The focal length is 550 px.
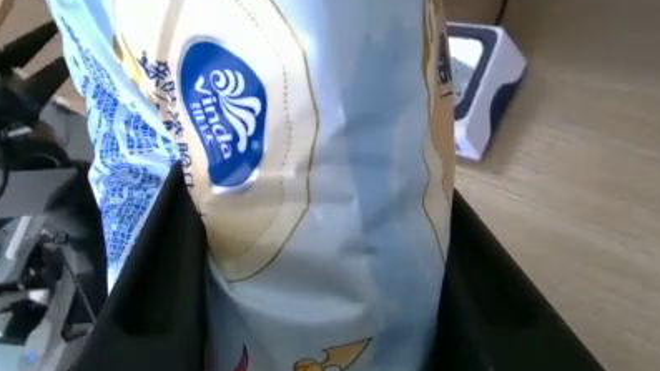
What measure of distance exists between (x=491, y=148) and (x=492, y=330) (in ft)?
1.574

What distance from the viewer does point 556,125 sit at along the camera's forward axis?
20.33 inches

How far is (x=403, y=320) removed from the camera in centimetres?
8.7

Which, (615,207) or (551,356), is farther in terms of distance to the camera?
(615,207)

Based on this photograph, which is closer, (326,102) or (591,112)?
(326,102)

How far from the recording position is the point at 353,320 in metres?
0.085

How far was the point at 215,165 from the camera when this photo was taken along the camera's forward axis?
0.277 ft

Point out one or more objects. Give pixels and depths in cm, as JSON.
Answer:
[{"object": "pack", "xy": [290, 95], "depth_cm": 7.8}]

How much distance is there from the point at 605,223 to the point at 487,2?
26.6 cm

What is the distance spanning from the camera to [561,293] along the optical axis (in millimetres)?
466

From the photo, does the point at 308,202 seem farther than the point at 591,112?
No

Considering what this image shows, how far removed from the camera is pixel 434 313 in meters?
0.091

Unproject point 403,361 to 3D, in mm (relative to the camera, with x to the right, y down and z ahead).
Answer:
(11, 28, 89)

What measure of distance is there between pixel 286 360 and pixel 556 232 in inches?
17.39

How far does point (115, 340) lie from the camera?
0.246ft

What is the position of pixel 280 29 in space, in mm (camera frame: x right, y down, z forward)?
(-7, -22, 75)

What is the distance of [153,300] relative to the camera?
0.274 ft

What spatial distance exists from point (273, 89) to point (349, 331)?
1.53 inches
